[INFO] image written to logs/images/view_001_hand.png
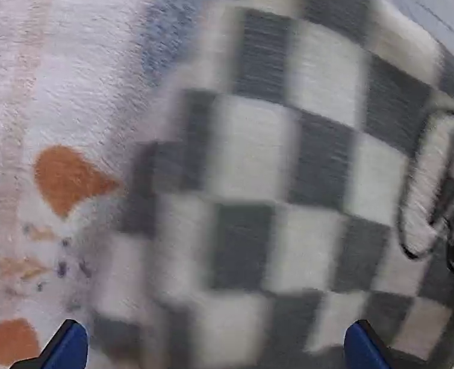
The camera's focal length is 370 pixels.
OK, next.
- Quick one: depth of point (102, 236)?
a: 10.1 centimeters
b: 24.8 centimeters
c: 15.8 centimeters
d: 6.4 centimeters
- b
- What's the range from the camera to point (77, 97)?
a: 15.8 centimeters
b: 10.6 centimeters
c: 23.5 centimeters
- c
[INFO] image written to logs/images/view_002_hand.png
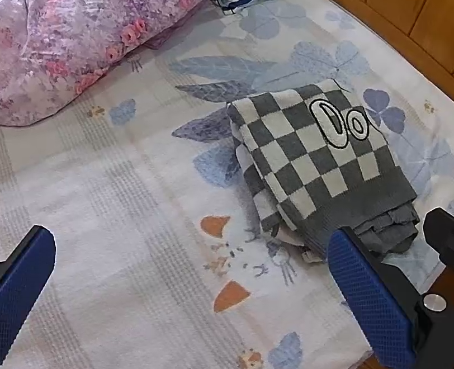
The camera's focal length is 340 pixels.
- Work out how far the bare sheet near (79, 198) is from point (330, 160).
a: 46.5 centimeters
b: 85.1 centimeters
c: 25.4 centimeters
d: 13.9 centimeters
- a
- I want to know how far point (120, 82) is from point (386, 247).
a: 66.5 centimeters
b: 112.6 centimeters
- a
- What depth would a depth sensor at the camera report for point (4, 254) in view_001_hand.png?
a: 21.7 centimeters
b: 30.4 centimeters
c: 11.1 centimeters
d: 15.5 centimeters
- a
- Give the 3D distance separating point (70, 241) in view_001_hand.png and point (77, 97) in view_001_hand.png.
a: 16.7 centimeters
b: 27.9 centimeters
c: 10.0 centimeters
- c
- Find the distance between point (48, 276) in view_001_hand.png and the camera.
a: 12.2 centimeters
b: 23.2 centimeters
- b
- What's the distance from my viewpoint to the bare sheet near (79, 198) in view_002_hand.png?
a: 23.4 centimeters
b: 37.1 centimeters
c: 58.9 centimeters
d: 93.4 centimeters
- c
